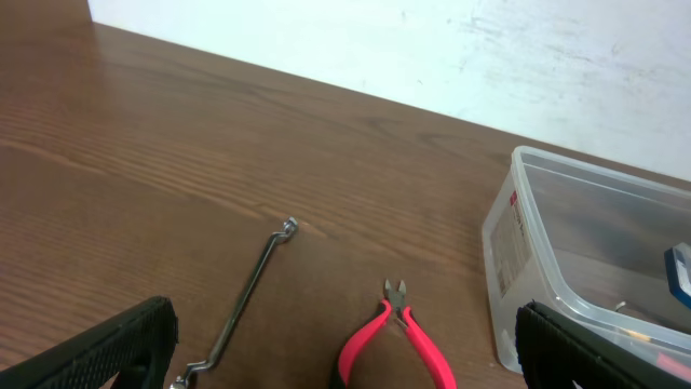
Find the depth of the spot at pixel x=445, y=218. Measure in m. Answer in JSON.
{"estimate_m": 0.385}
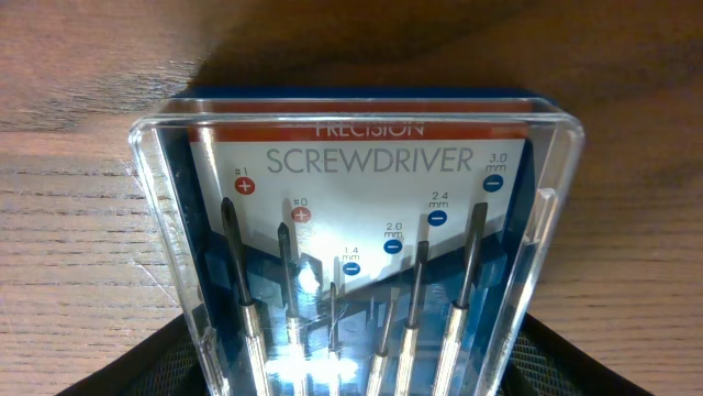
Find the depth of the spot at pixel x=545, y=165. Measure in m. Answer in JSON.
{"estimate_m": 0.067}
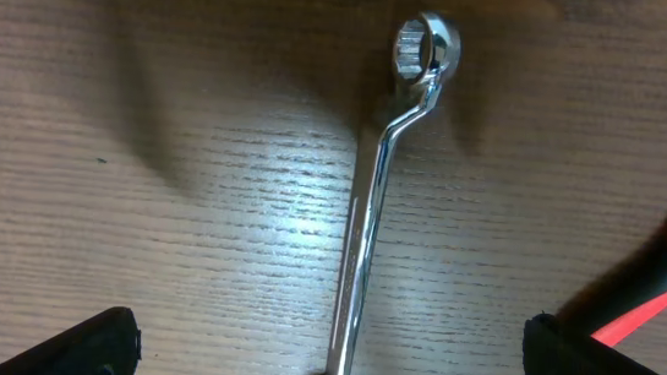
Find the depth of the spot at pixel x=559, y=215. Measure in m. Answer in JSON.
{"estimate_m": 0.130}
